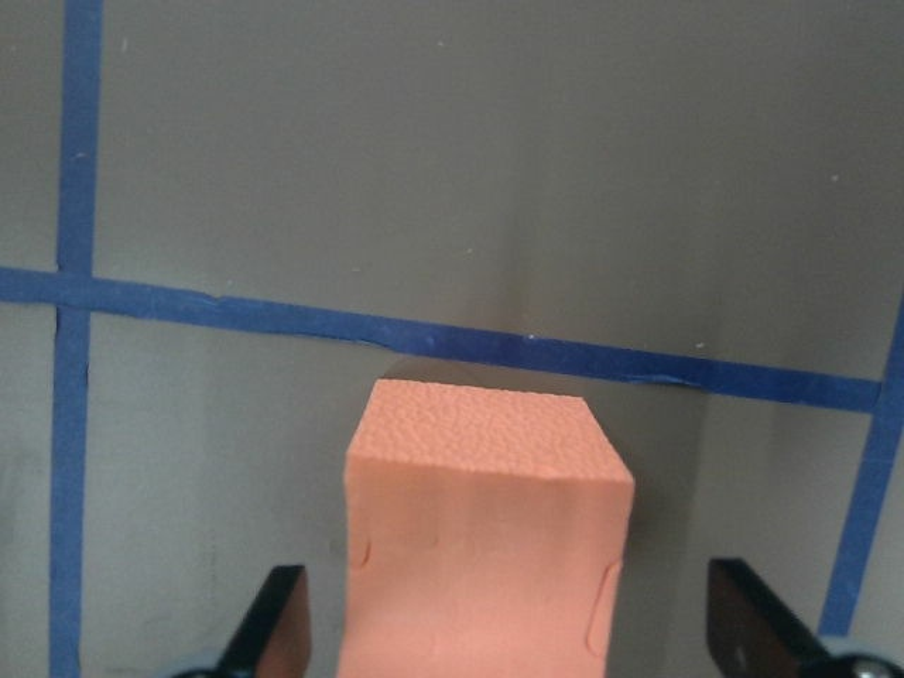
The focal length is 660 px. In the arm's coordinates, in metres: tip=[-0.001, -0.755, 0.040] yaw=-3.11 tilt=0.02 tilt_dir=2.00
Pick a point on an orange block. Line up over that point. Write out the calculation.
Orange block: pixel (486, 521)
Going straight down, the gripper lands at: (503, 577)
Error right in the picture: about -0.004 m
Error up in the picture: about 0.025 m
Picture right, in the arm's axes = (cos(yaw), sin(yaw)) = (cos(-3.11), sin(-3.11)) = (-1.000, -0.032)
Picture up, in the arm's axes = (-sin(yaw), cos(yaw)) = (0.032, -1.000)
Move = error right * picture right + error up * picture up = -0.004 * (-1.000, -0.032) + 0.025 * (0.032, -1.000) = (0.005, -0.025) m
Target = tip + move = (-0.001, -0.755) + (0.005, -0.025) = (0.004, -0.780) m
Length of the move = sqrt(0.005^2 + (-0.025)^2) = 0.025 m
Lined up before the move (within 0.02 m)? 0.025 >= 0.02, so no
